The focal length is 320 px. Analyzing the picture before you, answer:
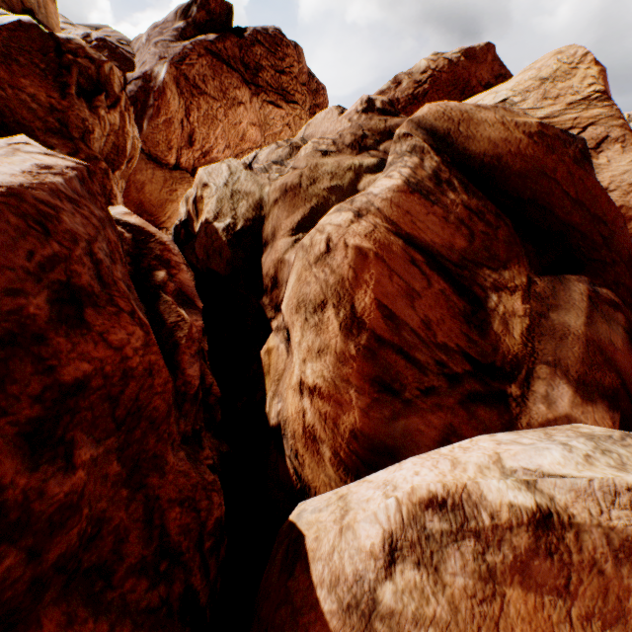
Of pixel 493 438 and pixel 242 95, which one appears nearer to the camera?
pixel 493 438

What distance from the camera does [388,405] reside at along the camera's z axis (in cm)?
516

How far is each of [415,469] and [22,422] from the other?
329 centimetres

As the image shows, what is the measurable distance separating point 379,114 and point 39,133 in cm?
997

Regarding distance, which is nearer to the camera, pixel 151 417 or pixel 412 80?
pixel 151 417

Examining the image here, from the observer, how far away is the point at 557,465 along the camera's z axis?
2.84 meters

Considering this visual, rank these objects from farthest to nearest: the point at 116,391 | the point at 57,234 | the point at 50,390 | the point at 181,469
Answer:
the point at 181,469 > the point at 116,391 > the point at 57,234 > the point at 50,390

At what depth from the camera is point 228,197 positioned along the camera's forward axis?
10.1 m

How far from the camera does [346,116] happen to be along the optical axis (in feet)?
38.2

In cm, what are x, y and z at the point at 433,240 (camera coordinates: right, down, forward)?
(242, -156, 654)

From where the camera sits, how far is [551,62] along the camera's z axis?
32.7 m

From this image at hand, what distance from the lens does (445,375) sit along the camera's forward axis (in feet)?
18.1

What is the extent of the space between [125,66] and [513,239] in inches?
1294

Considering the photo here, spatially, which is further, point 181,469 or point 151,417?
point 181,469

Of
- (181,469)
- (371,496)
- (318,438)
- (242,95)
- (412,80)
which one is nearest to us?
(371,496)

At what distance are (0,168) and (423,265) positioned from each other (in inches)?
231

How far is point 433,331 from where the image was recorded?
573 centimetres

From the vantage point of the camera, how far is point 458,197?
7.10m

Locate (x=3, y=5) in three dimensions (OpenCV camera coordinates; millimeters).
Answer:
(-9249, -9191, 9352)

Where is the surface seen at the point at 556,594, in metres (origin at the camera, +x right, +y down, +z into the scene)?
(1.92, 2.23, 2.53)

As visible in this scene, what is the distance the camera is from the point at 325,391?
5.06 m

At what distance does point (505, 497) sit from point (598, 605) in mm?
902

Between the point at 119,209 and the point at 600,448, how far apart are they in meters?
7.78
